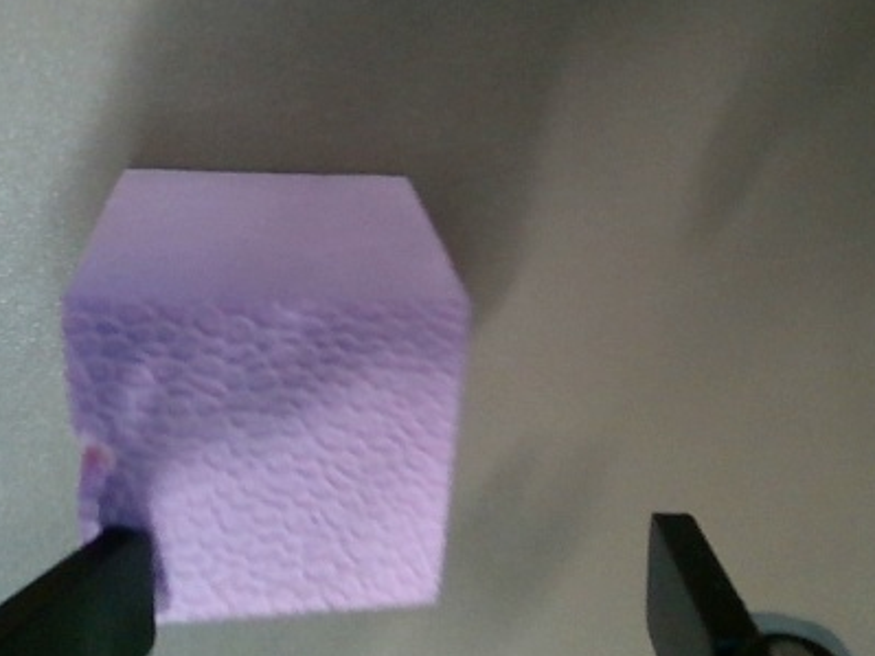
What left-right shift would put the TCP in line with the purple block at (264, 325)? Reply in plain English. Answer: Something like 17 millimetres left.
what depth is the purple block at
Reply in plain English. Answer: The camera is 125 millimetres from the purple block.
